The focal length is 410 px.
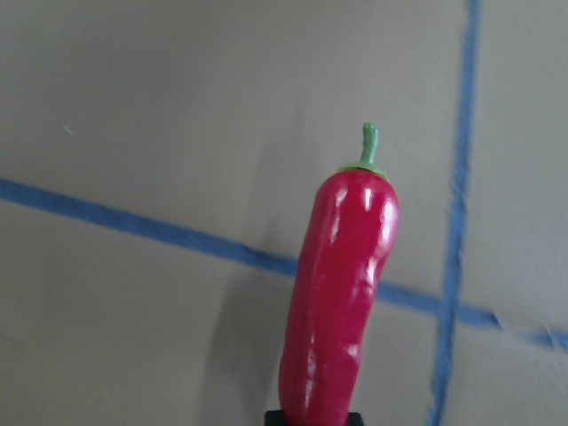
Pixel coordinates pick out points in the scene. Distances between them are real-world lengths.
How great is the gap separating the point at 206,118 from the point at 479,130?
15.9 cm

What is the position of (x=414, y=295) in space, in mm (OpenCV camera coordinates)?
(69, 43, 218)

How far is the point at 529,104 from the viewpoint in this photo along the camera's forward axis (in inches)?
9.92

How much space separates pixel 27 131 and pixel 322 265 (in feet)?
0.558

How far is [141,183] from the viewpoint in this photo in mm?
214

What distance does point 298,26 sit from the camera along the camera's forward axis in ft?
0.807

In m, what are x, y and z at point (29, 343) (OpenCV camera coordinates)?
(-0.119, 0.060, 0.191)

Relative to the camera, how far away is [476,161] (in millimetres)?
238

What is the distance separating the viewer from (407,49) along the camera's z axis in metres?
0.252

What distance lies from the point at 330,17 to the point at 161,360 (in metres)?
0.215

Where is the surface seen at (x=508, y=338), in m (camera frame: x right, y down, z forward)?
(0.119, 0.066, 0.218)

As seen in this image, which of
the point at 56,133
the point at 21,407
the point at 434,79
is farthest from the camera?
the point at 434,79

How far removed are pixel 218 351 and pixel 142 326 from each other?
0.039 m

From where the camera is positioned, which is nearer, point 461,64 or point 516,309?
point 516,309

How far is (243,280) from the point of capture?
0.685 ft

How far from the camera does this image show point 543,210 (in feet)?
0.773

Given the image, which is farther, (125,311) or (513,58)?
(513,58)

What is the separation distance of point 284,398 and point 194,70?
177mm

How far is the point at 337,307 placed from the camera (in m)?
0.159

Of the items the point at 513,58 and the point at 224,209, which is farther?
the point at 513,58

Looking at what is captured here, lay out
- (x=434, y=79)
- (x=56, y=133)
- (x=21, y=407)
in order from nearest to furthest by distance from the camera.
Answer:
(x=21, y=407) → (x=56, y=133) → (x=434, y=79)

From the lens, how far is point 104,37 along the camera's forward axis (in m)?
0.231

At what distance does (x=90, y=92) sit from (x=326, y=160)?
0.133 metres
